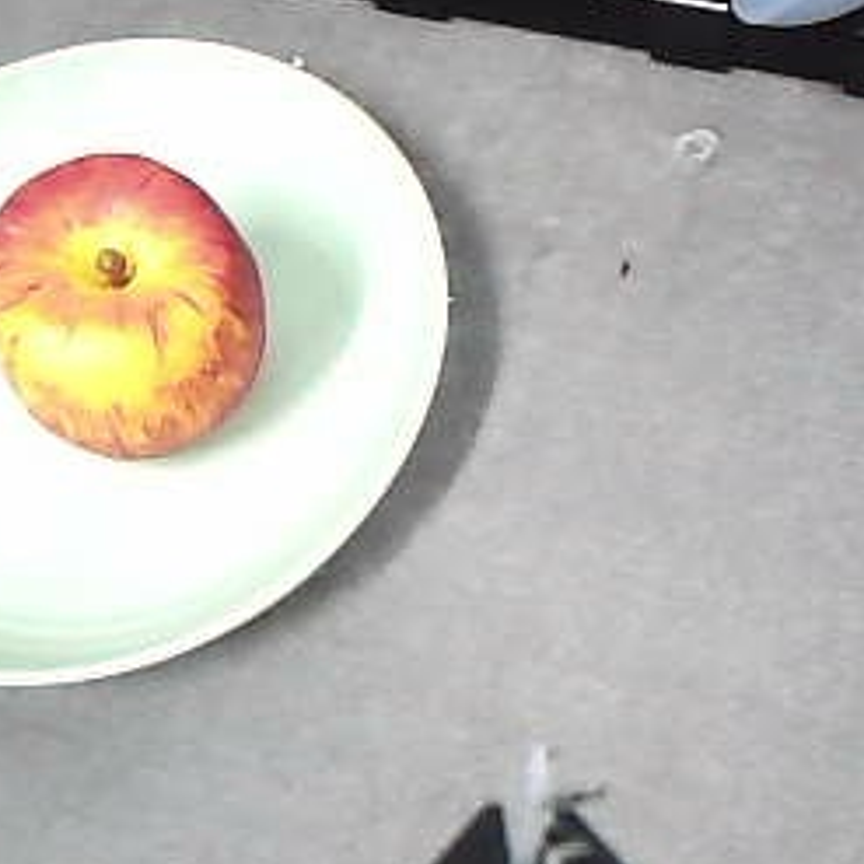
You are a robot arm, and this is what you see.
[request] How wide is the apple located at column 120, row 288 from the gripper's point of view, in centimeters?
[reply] 6.7 centimeters
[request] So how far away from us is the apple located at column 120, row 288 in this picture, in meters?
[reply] 0.384 meters
